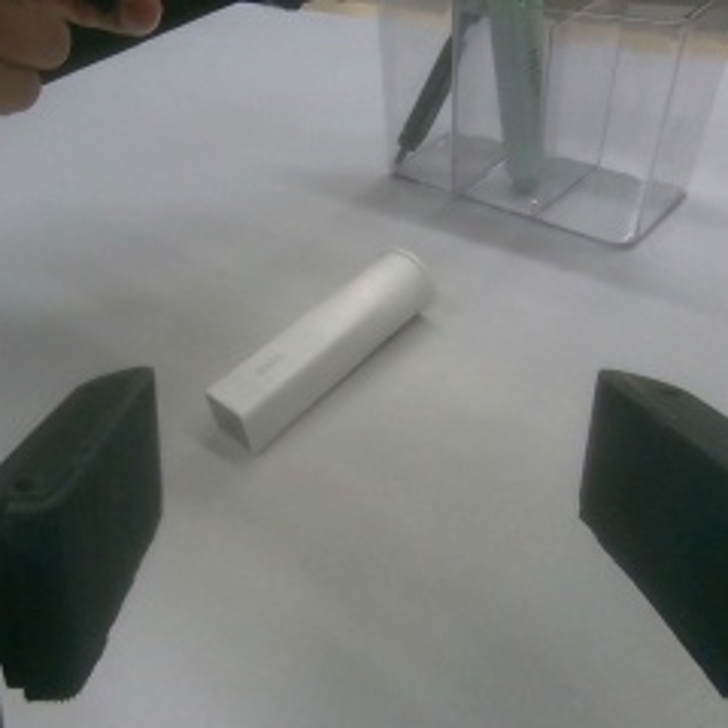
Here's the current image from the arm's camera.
[request] Width across the tube seen at (323,350), please.
(A) 4.5 cm
(B) 2.4 cm
[reply] B
[request] Determine the length of the tube seen at (323,350).
(A) 6.0 cm
(B) 9.0 cm
[reply] B
[request] Can you tell how far the tube seen at (323,350) is from the camera?
(A) 13.2 cm
(B) 5.1 cm
(C) 8.2 cm
(D) 21.3 cm
[reply] D
